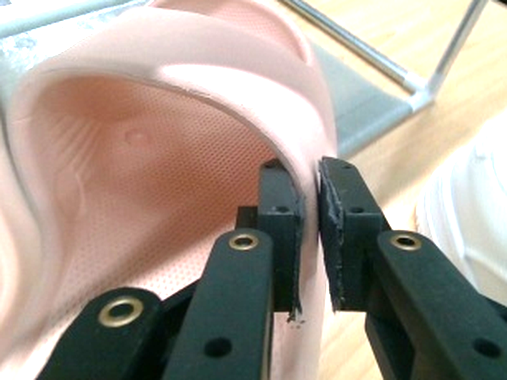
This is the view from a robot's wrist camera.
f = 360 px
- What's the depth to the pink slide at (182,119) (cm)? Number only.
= 15.5
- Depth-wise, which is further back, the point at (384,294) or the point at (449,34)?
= point at (449,34)
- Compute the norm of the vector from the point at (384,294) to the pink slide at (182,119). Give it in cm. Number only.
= 11.4
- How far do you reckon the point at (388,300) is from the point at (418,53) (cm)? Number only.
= 31.0
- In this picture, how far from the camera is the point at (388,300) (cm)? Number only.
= 6.8
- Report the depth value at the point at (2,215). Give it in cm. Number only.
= 17.2
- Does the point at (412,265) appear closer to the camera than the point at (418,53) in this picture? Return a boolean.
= true
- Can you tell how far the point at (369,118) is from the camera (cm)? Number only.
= 25.4
